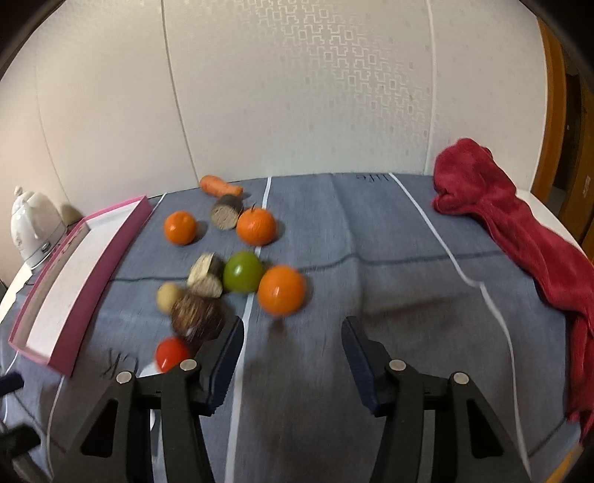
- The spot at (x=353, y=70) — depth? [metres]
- Its depth is about 0.23 metres.
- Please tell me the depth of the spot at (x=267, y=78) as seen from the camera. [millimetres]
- Looks like 243 millimetres.
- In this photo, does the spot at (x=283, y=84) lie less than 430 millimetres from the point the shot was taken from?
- Yes.
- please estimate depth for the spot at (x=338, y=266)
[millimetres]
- Looks like 192 millimetres.
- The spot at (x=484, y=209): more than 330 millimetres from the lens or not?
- No.
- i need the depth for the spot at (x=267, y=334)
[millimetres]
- About 157 millimetres.
